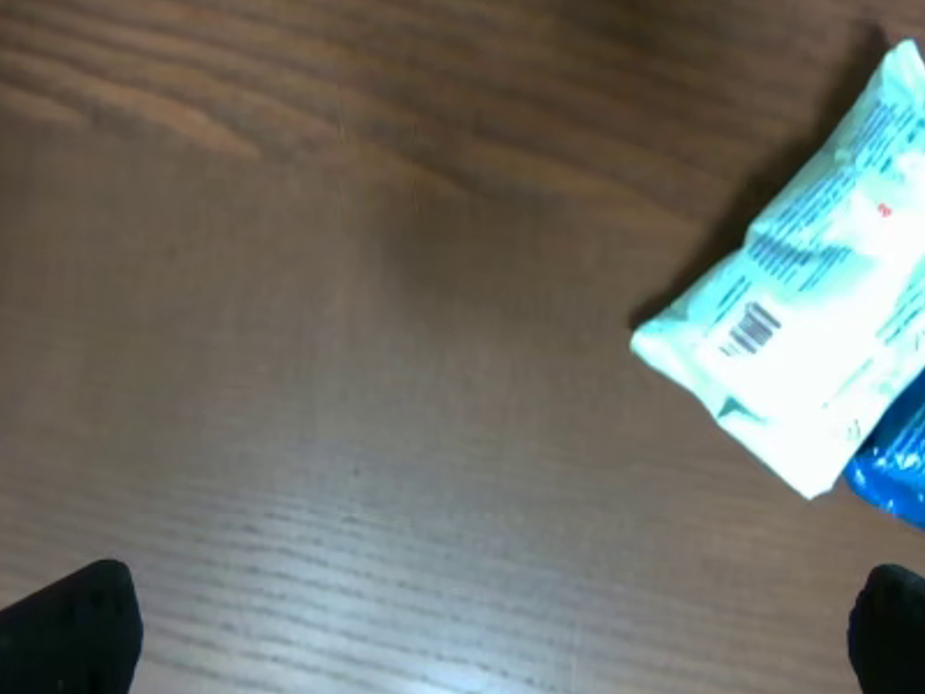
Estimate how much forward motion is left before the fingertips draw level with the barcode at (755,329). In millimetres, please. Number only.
147
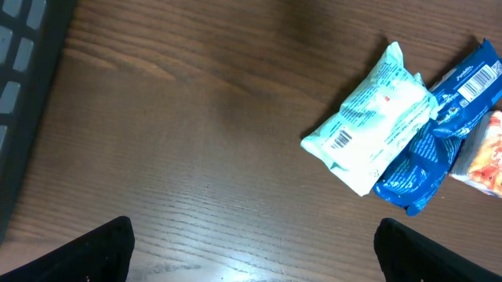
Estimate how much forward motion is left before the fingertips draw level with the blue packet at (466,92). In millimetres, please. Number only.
166
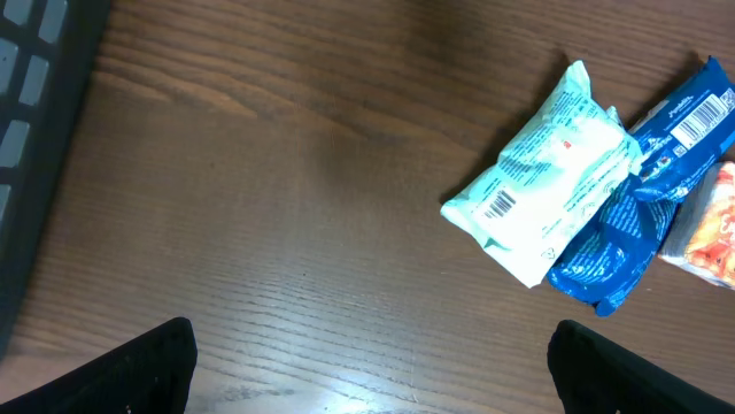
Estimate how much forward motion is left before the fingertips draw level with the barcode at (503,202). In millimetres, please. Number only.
146
